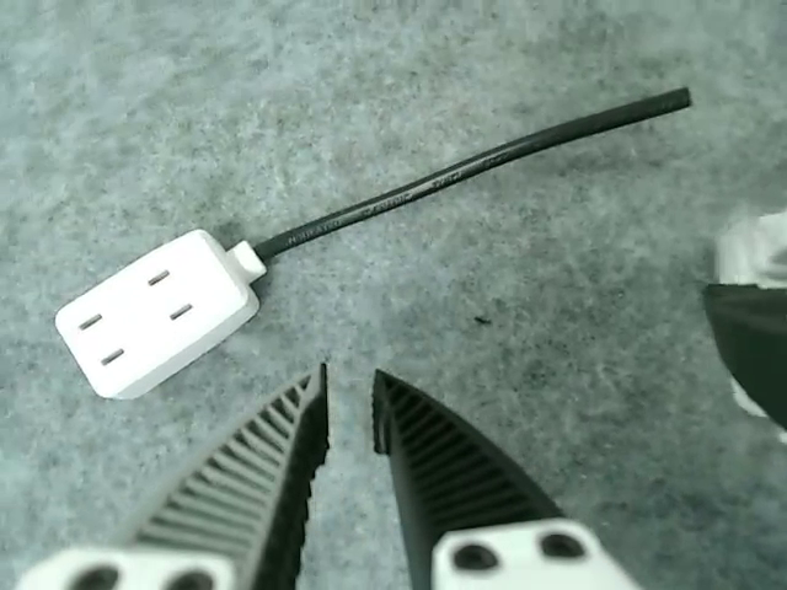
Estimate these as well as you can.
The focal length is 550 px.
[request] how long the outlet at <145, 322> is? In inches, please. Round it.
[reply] 2 inches
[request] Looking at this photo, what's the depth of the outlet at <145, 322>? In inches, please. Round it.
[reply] 6 inches
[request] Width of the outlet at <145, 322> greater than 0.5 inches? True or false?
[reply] True
